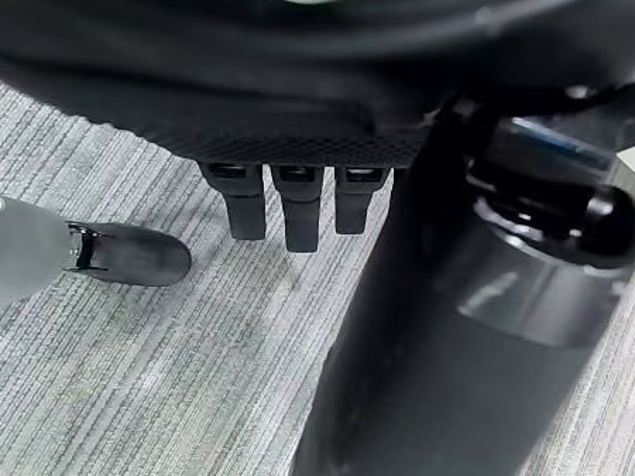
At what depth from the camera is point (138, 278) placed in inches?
20.85

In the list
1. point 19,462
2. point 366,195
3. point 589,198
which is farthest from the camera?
point 19,462

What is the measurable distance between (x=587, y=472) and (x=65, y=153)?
100.4 centimetres

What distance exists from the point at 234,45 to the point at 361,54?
16 millimetres

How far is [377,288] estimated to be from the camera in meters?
0.07

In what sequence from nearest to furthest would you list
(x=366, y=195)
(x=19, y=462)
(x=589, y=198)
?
1. (x=589, y=198)
2. (x=366, y=195)
3. (x=19, y=462)

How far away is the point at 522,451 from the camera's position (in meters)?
0.06

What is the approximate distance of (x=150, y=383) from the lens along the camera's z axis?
573 mm

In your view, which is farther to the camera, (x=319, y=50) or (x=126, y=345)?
(x=126, y=345)

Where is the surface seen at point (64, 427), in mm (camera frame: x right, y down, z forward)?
(-305, 230, 544)

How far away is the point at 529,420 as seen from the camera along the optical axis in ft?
0.19

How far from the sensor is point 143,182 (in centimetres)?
57.4

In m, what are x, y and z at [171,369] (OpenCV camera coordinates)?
(-0.191, 0.173, 0.580)

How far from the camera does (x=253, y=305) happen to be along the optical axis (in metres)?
0.61

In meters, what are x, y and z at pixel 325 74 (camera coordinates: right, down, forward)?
(0.001, -0.021, 0.057)

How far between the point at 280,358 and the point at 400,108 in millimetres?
596

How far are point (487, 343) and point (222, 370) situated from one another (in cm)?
58.8

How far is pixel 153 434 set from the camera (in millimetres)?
572

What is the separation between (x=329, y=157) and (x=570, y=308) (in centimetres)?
5.2

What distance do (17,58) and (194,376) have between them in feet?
1.91

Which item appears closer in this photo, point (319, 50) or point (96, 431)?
point (319, 50)

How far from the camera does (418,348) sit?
59 millimetres

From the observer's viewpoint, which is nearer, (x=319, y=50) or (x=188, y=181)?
(x=319, y=50)
